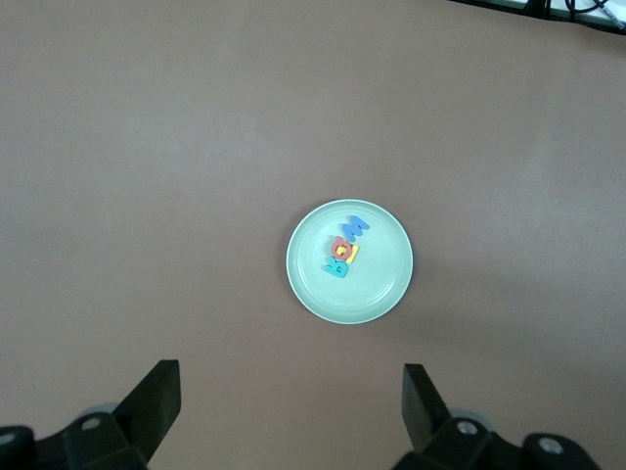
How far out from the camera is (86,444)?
0.096 metres

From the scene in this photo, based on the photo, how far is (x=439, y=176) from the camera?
607mm

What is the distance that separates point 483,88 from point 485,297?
1.095ft

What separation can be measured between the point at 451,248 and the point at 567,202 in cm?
19.9

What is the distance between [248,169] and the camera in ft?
2.020

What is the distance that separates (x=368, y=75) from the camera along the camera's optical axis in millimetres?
596

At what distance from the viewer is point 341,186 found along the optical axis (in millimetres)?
613

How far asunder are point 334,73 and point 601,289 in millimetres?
557

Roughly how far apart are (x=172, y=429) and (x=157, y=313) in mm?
210

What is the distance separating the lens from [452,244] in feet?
2.020

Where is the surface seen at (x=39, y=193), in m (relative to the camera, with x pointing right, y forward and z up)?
(-0.464, 0.631, 0.076)

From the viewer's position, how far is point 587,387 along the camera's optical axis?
0.631 m

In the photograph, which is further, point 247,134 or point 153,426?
point 247,134

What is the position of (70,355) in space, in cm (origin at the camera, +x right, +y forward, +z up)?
(-42.8, 65.6, -20.4)

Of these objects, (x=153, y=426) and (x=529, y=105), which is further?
(x=529, y=105)

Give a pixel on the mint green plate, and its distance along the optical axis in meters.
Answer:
[380, 282], 0.616 meters

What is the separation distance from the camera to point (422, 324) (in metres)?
0.630

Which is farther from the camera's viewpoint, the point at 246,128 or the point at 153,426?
the point at 246,128
